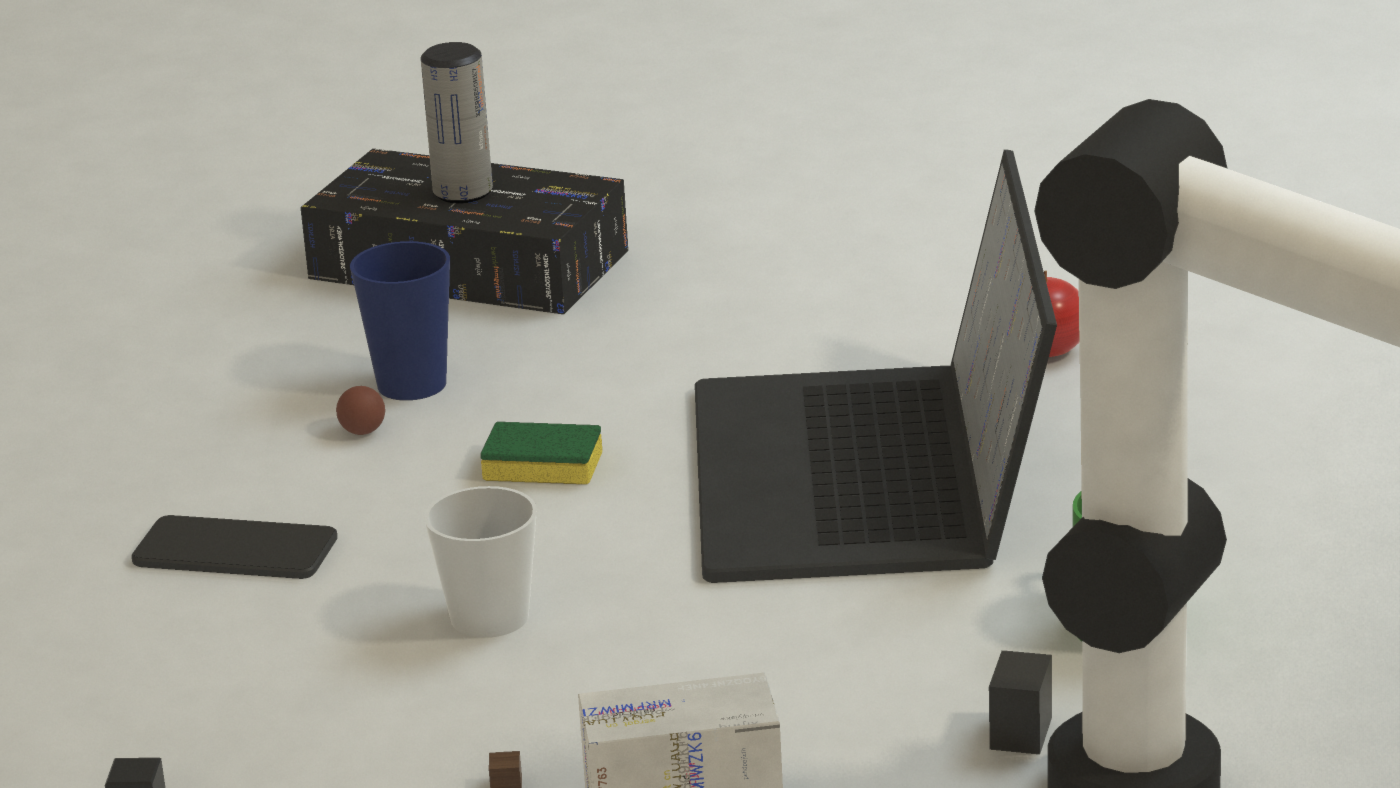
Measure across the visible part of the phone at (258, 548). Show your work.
Physical size: about 14.8 cm
Opposite edges: (142, 540), (327, 553)
Apparent size = sqrt((327 - 142)^2 + (553 - 540)^2) = 185 px
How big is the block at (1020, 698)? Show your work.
Physical size: about 6.8 cm
Opposite edges: (1020, 652), (1020, 752)
Apparent size = 752 - 652 = 100 px
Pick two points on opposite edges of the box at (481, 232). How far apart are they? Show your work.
Physical size: about 29.1 cm
Opposite edges: (301, 210), (627, 251)
Apparent size = sqrt((627 - 301)^2 + (251 - 210)^2) = 329 px
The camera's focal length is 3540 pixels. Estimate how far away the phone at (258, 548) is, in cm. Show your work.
Depth = focal length * physical size / apparent size = 3540 * 14.8 / 185 = 283.2 cm
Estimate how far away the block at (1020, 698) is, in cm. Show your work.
Depth = focal length * physical size / apparent size = 3540 * 6.8 / 100 = 240.7 cm
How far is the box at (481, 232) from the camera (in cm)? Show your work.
Depth = focal length * physical size / apparent size = 3540 * 29.1 / 329 = 313.1 cm
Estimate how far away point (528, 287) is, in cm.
306.2
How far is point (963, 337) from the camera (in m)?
2.868
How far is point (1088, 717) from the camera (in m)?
2.321
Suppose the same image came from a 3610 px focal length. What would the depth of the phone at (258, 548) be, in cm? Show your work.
Depth = focal length * physical size / apparent size = 3610 * 14.8 / 185 = 288.8 cm
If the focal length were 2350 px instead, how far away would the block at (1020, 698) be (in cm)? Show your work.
Depth = focal length * physical size / apparent size = 2350 * 6.8 / 100 = 159.8 cm
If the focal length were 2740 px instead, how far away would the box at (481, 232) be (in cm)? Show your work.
Depth = focal length * physical size / apparent size = 2740 * 29.1 / 329 = 242.4 cm
